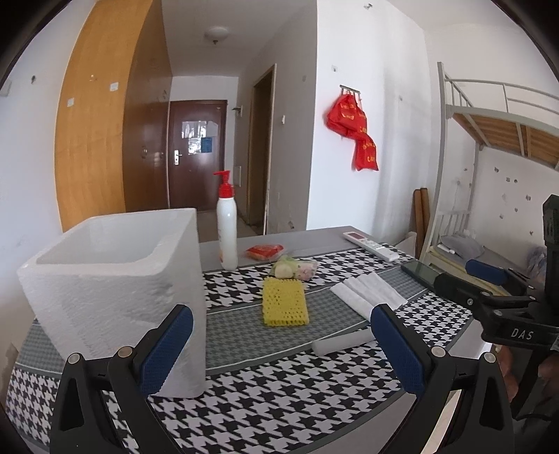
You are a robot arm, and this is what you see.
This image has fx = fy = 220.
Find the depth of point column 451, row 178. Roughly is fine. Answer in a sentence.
In this image, the depth of point column 451, row 178 is roughly 6 feet.
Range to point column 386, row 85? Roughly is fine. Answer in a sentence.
From the viewpoint of this photo, point column 386, row 85 is 5 feet away.
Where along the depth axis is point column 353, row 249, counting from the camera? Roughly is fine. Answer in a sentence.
The camera sees point column 353, row 249 at a depth of 2 feet.
